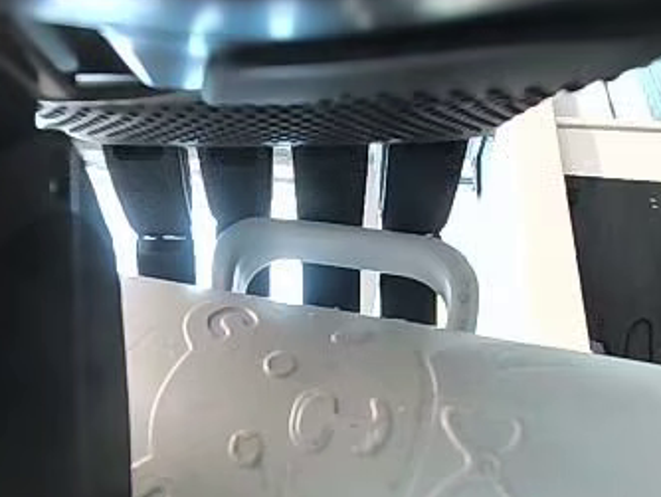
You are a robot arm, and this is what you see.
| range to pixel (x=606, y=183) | 59.9 cm |
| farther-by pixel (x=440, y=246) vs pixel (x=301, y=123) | 3.1 cm |
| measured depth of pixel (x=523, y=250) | 47.5 cm |
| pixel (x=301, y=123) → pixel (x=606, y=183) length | 58.5 cm |
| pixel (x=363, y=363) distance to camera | 8.4 cm |
